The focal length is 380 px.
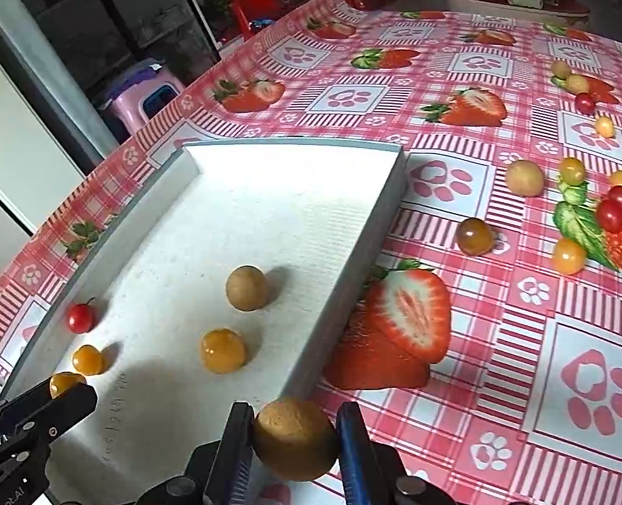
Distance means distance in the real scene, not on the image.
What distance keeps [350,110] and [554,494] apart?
35.4cm

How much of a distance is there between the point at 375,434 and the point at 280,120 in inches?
12.80

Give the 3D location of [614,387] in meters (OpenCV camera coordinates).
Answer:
(0.156, 0.058, 0.137)

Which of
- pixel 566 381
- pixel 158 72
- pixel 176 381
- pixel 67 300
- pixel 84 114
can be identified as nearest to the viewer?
pixel 566 381

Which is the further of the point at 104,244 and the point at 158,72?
the point at 158,72

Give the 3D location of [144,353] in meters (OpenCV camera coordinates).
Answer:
(-0.109, 0.063, 0.222)

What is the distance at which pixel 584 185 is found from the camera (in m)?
0.226

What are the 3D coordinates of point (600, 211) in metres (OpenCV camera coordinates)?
(0.188, -0.037, 0.194)

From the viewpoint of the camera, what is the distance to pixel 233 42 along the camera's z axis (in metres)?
1.925

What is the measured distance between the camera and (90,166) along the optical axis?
3.901ft

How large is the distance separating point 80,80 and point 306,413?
1805 millimetres

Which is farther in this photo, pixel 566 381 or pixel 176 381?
pixel 176 381

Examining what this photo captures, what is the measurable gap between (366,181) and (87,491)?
282mm

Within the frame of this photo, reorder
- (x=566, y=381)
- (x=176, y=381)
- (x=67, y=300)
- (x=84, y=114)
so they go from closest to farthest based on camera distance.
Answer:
(x=566, y=381)
(x=176, y=381)
(x=67, y=300)
(x=84, y=114)

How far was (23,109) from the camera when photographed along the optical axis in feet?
2.959

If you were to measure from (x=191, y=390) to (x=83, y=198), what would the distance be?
0.735 ft

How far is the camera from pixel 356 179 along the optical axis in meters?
0.276

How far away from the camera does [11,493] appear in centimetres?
8.8

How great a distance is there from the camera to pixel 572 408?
0.139m

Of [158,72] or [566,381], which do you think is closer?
[566,381]

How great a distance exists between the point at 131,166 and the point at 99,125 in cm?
103.4

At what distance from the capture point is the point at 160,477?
164 millimetres

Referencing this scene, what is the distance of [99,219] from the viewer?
0.320 metres
